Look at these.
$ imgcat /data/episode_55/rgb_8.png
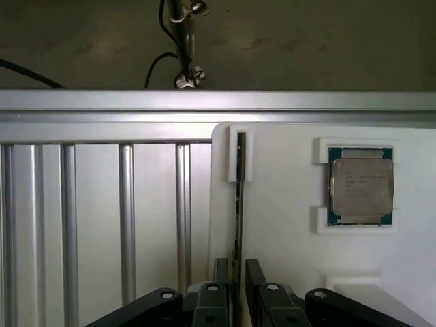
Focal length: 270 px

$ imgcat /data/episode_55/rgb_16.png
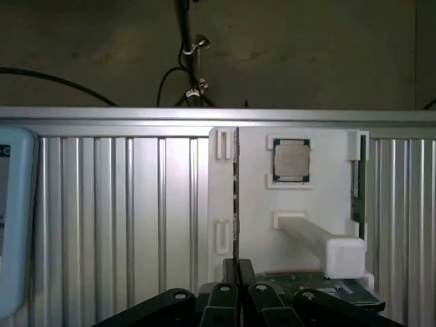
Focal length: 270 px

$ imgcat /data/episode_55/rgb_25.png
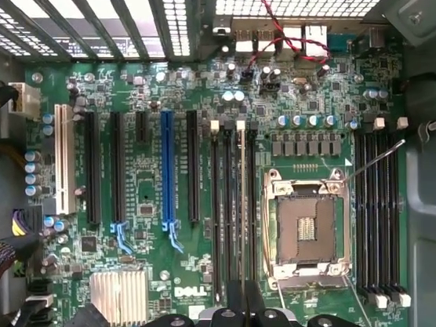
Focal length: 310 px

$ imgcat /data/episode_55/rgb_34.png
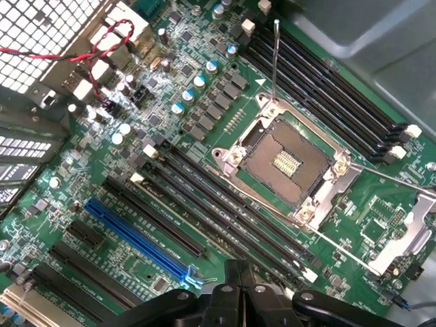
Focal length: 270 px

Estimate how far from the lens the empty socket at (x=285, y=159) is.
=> 215 millimetres
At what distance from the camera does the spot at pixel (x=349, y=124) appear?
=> 214 millimetres
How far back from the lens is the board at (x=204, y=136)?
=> 209 millimetres
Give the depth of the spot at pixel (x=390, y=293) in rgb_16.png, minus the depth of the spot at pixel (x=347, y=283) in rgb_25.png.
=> 99 millimetres
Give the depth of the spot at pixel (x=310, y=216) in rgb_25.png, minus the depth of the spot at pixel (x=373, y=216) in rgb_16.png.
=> -84 millimetres
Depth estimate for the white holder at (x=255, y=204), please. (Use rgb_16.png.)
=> 330 millimetres
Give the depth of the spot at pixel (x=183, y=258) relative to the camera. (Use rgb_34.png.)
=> 210 millimetres
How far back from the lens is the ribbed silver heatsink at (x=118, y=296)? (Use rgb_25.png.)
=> 249 millimetres
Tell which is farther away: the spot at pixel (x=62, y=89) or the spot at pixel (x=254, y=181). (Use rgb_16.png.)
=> The spot at pixel (x=62, y=89)
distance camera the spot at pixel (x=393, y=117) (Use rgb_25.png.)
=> 273 millimetres
